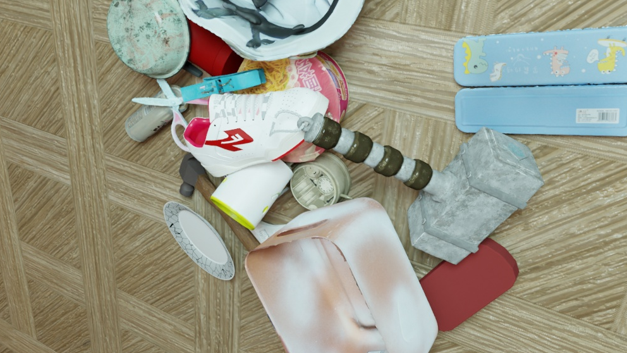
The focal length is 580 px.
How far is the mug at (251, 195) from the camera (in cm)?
88.0
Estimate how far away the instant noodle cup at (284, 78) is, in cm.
86.4
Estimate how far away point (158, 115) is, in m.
1.03
